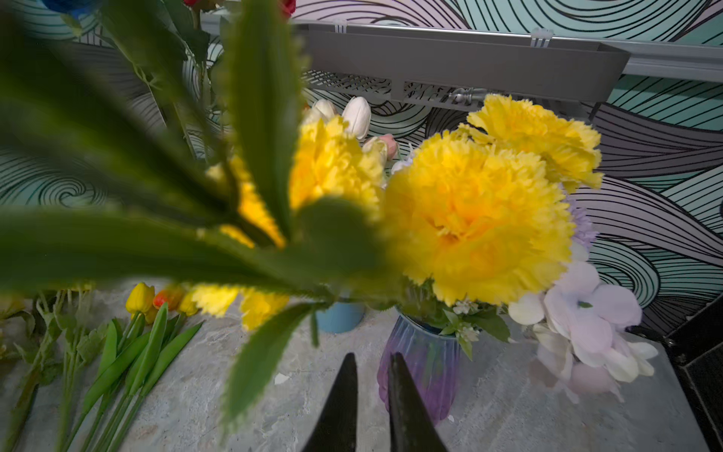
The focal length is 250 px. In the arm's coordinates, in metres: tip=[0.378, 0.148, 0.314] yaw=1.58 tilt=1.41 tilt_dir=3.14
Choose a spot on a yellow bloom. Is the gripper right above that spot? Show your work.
Yellow bloom: at (475, 212)
Going straight down, the gripper lands at: (369, 368)
Gap right in the image: about 0.036 m
Gap up in the image: about 0.031 m
Image right, in the arm's axes = (cos(yaw), sin(yaw)) = (cos(1.58), sin(1.58)) = (-0.009, 1.000)
Image up, in the arm's axes = (-sin(yaw), cos(yaw)) = (-1.000, -0.009)
Move = gap right * image right + gap up * image up = 0.036 * (-0.009, 1.000) + 0.031 * (-1.000, -0.009) = (-0.031, 0.036) m
Goal = tip + move = (0.378, 0.148) + (-0.031, 0.036) = (0.347, 0.184) m
Length of the move = sqrt((-0.031)^2 + 0.036^2) = 0.048 m
Lined up (within 0.02 m)? 0.048 >= 0.02, so no
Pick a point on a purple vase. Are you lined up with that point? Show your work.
Purple vase: at (430, 352)
Going straight down, the gripper lands at: (369, 368)
Gap right in the image: about 0.071 m
Gap up in the image: about 0.092 m
Image right, in the arm's axes = (cos(yaw), sin(yaw)) = (cos(1.58), sin(1.58)) = (-0.009, 1.000)
Image up, in the arm's axes = (-sin(yaw), cos(yaw)) = (-1.000, -0.009)
Move = gap right * image right + gap up * image up = 0.071 * (-0.009, 1.000) + 0.092 * (-1.000, -0.009) = (-0.093, 0.070) m
Goal = tip + move = (0.378, 0.148) + (-0.093, 0.070) = (0.285, 0.218) m
Length of the move = sqrt((-0.093)^2 + 0.070^2) = 0.116 m
Lined up (within 0.02 m)? 0.116 >= 0.02, so no
